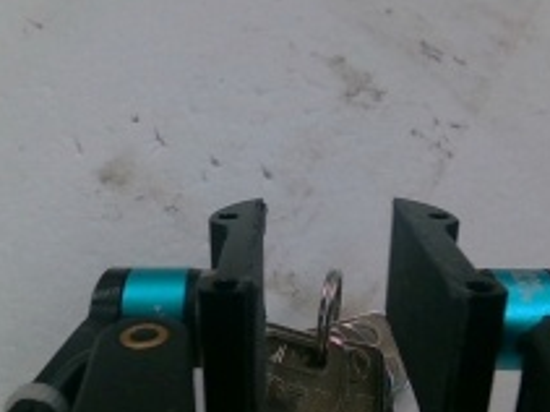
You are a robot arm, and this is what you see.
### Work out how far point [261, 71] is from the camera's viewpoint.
That's 17.2 cm.

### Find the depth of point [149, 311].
Depth: 8.2 cm.

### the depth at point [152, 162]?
15.0 cm from the camera.

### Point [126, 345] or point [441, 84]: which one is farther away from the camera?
Point [441, 84] is the farther one.

